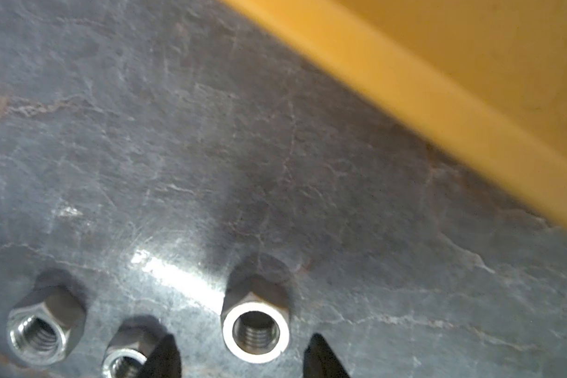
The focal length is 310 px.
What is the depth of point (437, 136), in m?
0.095
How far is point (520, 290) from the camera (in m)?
0.107
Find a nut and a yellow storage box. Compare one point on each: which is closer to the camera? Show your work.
Nut: at (46, 321), depth ~ 12.0 cm
Yellow storage box: at (498, 20), depth ~ 8.7 cm
Comparison: 8.7 < 12.0
Closer to the camera: yellow storage box
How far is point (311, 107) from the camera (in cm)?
9.9
